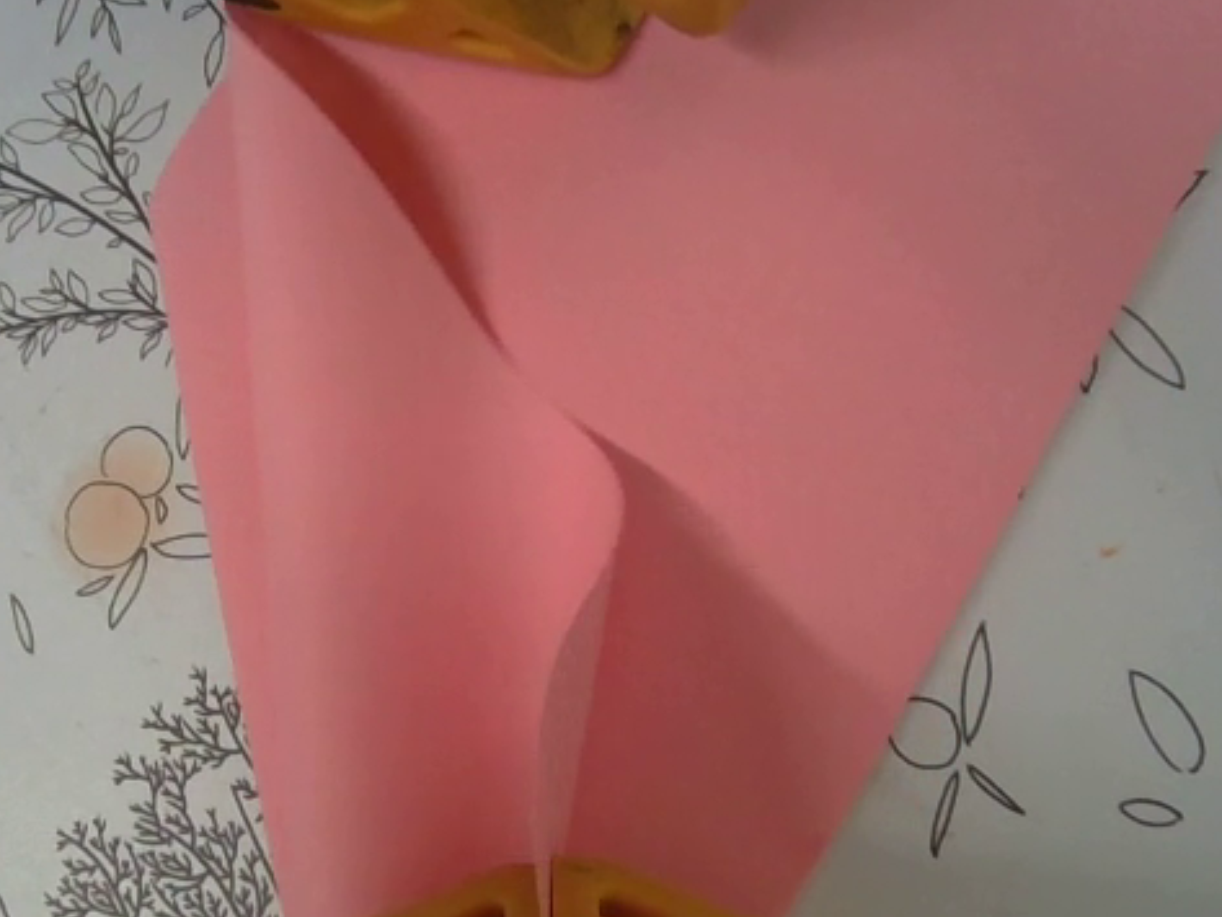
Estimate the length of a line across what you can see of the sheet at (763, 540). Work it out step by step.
Physical size ≈ 8.8 cm
Edge pixels: (736, 27), (784, 915)
Apparent size = sqrt((784 - 736)^2 + (915 - 27)^2) = 889 px
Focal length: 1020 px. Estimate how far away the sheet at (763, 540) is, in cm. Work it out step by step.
Depth = focal length * physical size / apparent size = 1020 * 8.8 / 889 = 10.1 cm
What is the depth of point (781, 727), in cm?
9.5
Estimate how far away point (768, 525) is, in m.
0.10
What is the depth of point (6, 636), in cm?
11.0
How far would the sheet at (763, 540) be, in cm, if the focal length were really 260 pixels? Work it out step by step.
Depth = focal length * physical size / apparent size = 260 * 8.8 / 889 = 2.6 cm
